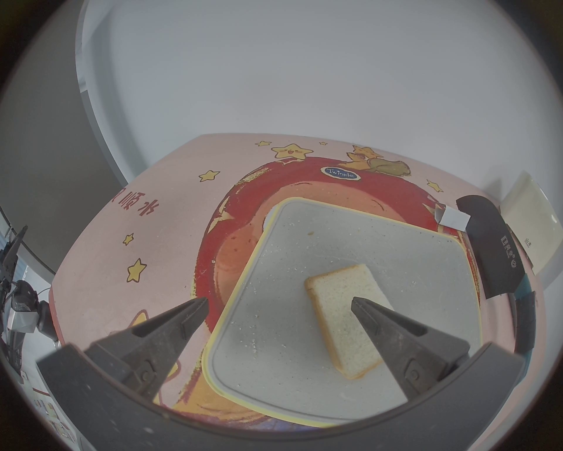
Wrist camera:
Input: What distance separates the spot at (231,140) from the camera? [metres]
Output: Roughly 0.359 metres from the viewpoint.
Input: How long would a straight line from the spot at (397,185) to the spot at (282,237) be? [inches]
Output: About 8.8 inches, straight-line.
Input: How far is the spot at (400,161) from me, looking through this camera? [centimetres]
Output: Approximately 28.5 centimetres.
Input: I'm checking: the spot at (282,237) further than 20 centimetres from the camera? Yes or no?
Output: No
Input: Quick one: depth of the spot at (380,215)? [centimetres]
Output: Its depth is about 17.0 centimetres.
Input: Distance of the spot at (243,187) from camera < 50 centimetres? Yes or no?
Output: Yes
